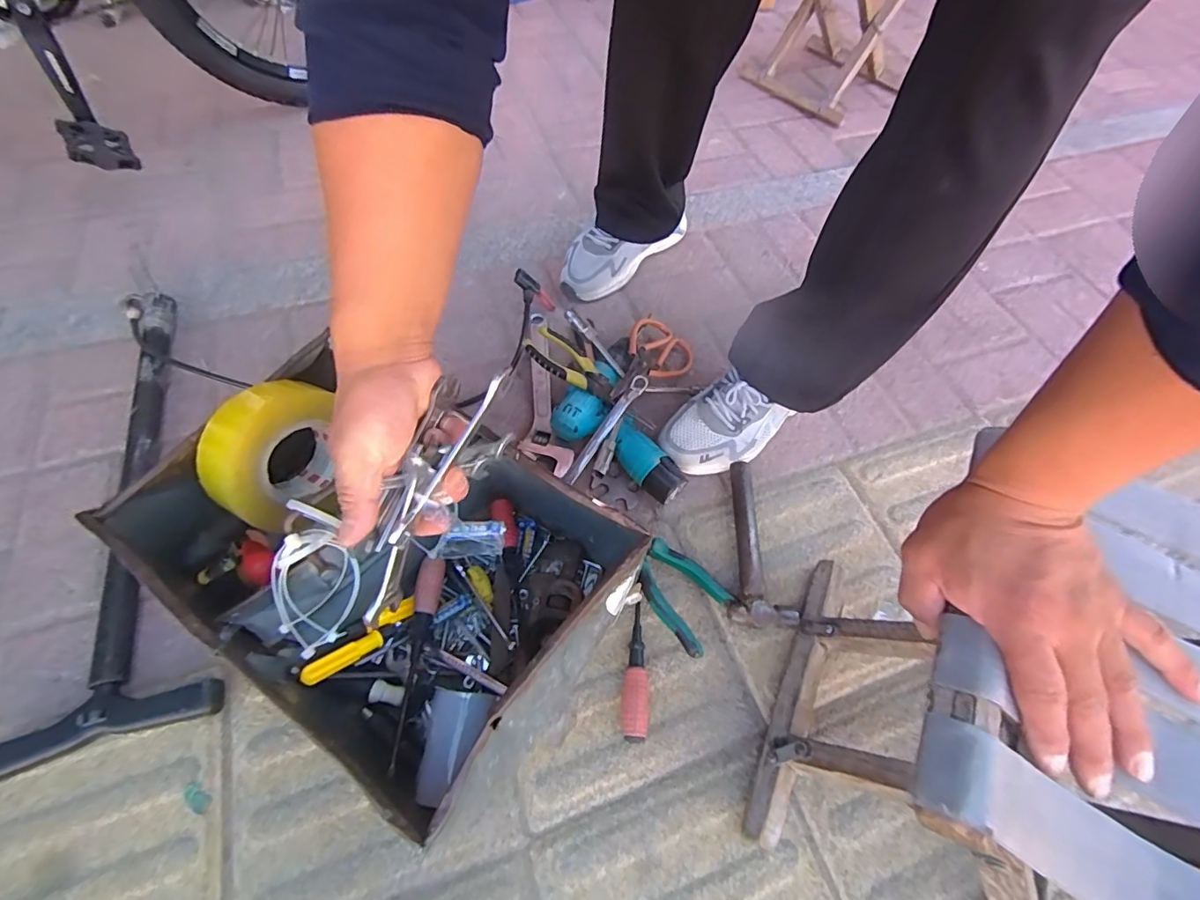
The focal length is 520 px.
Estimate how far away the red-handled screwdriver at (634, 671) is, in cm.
53.7
